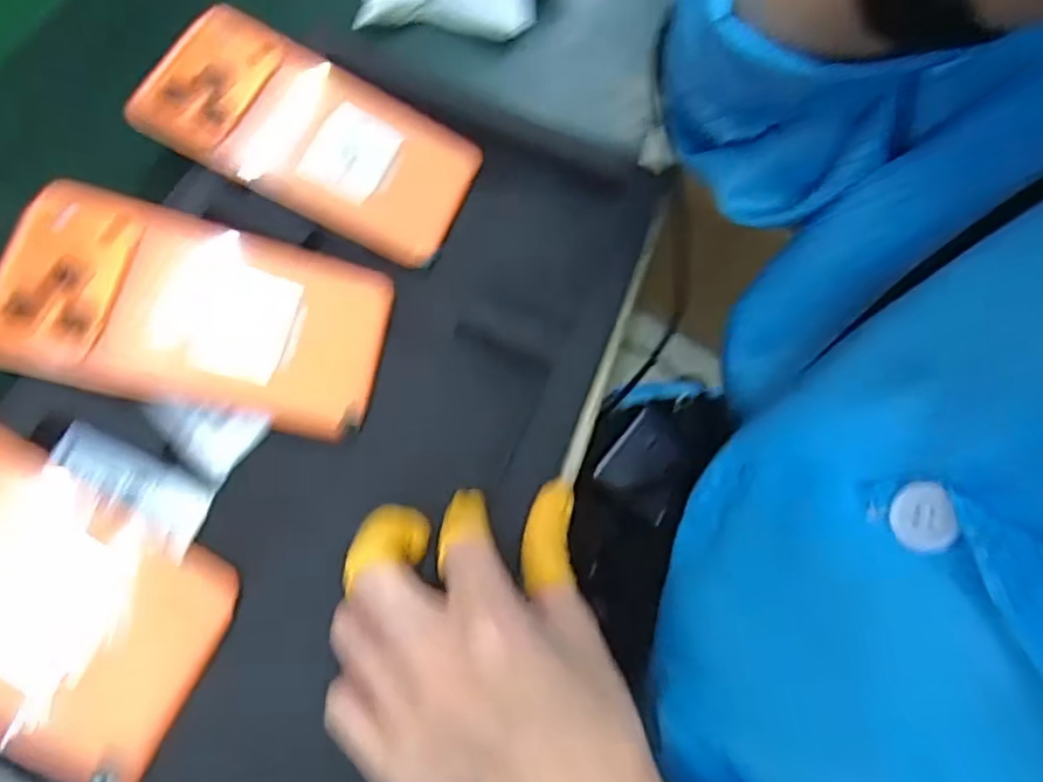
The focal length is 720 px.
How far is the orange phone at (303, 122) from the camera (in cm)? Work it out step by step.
Edge pixels: (161, 58), (458, 213)
True size across the line of sight ≈ 16.9 cm
Apparent size = sqrt((458 - 161)^2 + (213 - 58)^2) = 335 px
Distance = focal length * true size / apparent size = 720 * 16.9 / 335 = 36.3 cm
